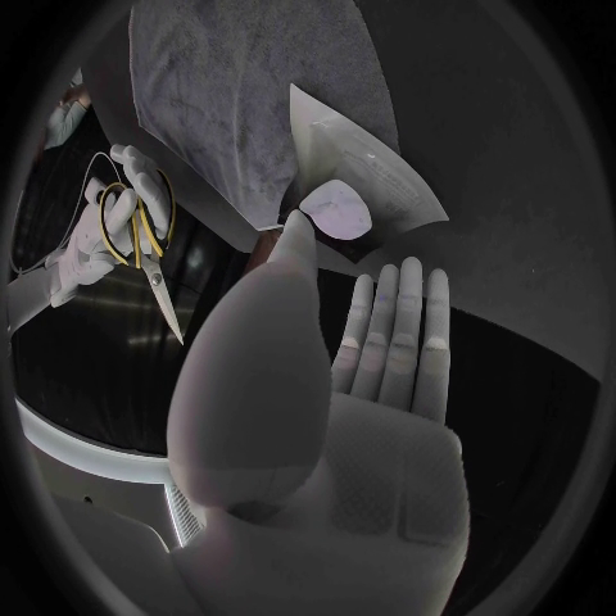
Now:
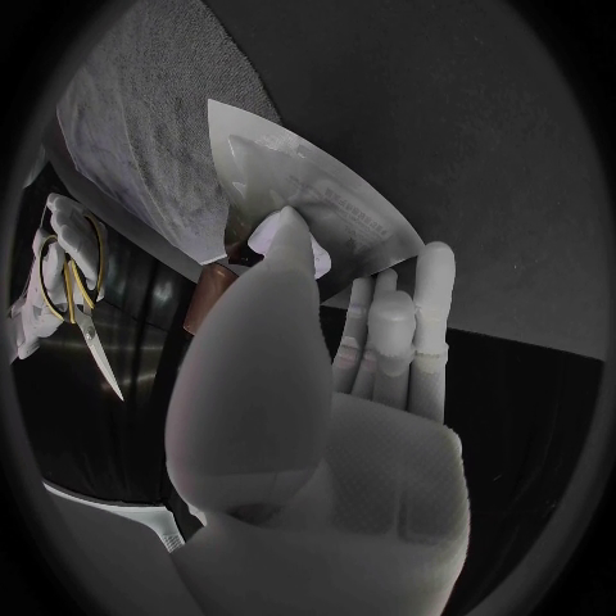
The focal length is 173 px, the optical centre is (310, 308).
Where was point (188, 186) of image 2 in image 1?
[286, 157]
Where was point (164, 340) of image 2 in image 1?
[196, 304]
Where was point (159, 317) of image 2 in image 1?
[193, 280]
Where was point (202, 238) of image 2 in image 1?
[274, 204]
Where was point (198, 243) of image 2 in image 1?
[266, 209]
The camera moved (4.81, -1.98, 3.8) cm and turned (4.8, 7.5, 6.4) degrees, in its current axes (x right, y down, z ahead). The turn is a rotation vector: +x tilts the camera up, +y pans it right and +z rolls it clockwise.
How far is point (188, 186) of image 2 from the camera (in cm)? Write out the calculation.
Match in image 1: (286, 157)
Lens distortion: too large to triangulate
Depth by eye ≈ 10.9 cm
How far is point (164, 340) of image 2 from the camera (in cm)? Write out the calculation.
Match in image 1: (196, 304)
Lens distortion: too large to triangulate
Depth by eye ≈ 92.8 cm
